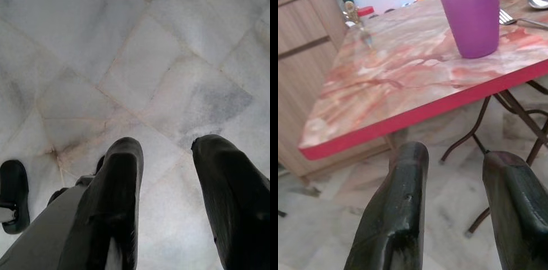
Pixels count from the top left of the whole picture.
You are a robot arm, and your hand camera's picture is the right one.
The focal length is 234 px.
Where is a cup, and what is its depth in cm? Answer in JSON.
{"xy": [472, 21], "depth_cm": 28.1}
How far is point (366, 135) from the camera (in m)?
0.267
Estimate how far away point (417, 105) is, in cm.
26.3
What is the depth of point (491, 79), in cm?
25.9
